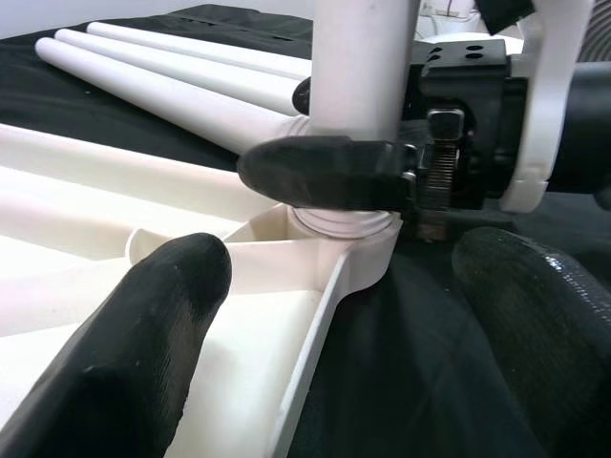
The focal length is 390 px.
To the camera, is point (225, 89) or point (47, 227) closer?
point (47, 227)

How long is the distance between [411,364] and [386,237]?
0.168 feet

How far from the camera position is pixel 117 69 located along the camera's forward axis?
1.008ft

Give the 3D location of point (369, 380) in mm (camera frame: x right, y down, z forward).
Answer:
(22, 58, 146)

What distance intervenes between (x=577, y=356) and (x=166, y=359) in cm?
6.6

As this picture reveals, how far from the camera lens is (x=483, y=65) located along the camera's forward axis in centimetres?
11.6

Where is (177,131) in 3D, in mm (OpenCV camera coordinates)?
(-97, -69, 281)

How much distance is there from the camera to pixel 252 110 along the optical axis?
225 millimetres

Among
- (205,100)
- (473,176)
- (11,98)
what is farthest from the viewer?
(11,98)

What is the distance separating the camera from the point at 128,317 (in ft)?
0.201

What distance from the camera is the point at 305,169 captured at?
0.121 m

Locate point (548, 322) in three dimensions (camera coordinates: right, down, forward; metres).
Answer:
(0.041, 0.016, 0.066)

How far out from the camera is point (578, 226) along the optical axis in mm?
208

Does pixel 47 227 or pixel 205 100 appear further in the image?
pixel 205 100

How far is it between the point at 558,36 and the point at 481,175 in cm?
4.2

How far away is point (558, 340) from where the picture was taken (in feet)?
0.210

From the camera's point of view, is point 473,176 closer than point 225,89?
Yes

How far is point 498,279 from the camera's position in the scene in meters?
0.081

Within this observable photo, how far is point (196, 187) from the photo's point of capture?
19.7cm

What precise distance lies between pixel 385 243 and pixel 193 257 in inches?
3.43

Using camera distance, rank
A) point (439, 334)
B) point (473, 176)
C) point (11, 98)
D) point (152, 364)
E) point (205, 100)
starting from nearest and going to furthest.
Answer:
point (152, 364), point (473, 176), point (439, 334), point (205, 100), point (11, 98)

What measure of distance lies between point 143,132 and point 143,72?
0.170 feet

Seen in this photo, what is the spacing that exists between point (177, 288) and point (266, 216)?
0.297 feet
